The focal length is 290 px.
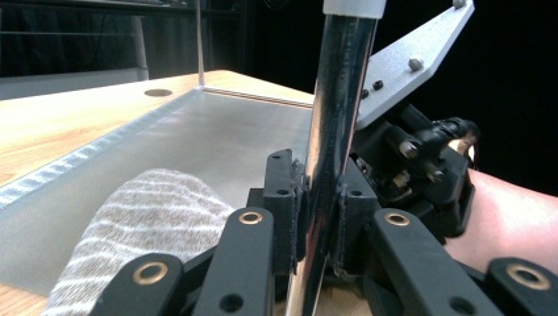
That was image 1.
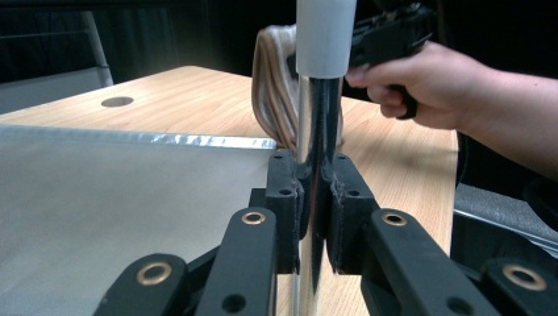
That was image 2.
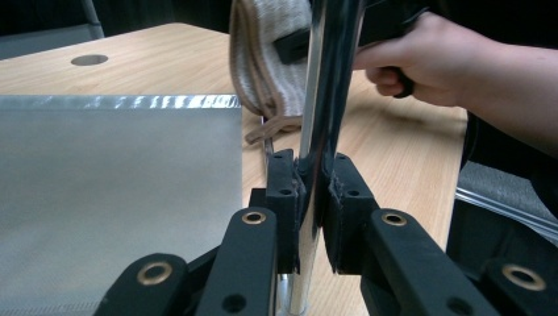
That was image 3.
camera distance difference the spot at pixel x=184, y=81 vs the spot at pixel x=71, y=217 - 191mm.
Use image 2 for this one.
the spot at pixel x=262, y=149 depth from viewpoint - 358mm.
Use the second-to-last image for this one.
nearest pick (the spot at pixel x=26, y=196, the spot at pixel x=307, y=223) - The spot at pixel x=307, y=223.
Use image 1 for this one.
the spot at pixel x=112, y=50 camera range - 1681mm.
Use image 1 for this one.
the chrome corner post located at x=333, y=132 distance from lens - 77mm.
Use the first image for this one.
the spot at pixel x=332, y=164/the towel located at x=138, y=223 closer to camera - The spot at pixel x=332, y=164.
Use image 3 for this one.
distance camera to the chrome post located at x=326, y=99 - 72mm.
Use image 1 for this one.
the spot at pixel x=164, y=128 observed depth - 397mm.
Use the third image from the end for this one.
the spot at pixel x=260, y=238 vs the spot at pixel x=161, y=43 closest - The spot at pixel x=260, y=238.
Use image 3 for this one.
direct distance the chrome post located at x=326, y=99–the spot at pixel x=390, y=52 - 219mm.
